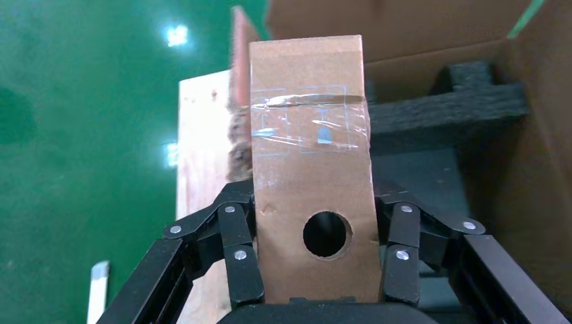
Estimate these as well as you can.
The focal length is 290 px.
Does the spot at (334, 170) or the spot at (223, 65) sit farther from the camera?
The spot at (223, 65)
Any box in view? Write 1 for yes and 0 for no.
1
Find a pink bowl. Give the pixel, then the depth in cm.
This image doesn't seem to have a pink bowl in it.
